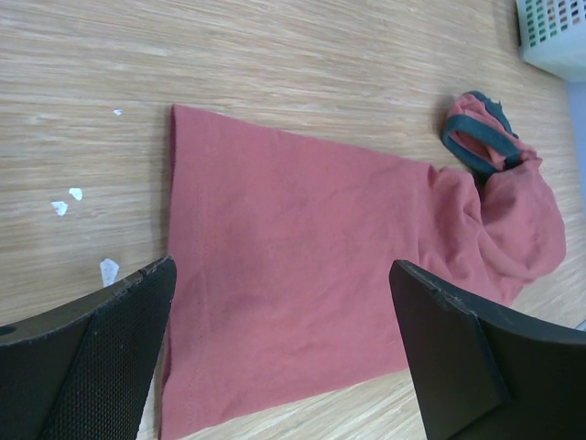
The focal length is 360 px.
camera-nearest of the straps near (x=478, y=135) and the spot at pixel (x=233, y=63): spot at pixel (x=233, y=63)
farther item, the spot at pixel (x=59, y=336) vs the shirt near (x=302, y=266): shirt near (x=302, y=266)
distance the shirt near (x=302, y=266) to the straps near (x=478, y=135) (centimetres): 24.5
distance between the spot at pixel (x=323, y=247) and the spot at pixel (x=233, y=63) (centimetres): 14.7
